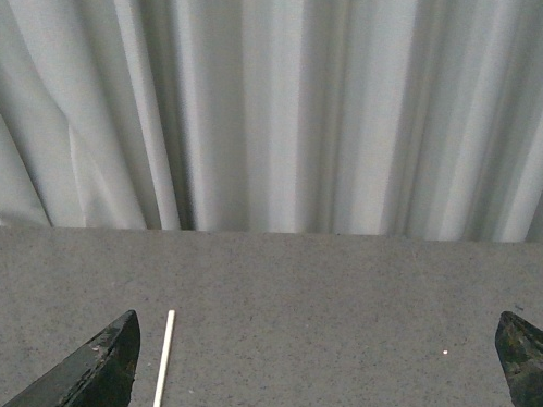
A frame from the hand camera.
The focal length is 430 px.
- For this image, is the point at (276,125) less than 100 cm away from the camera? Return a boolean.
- True
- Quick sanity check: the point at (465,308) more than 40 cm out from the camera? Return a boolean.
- True
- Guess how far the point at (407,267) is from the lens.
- 60.3 cm.
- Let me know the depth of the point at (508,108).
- 61.5 cm.
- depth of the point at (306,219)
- 70.0 cm.
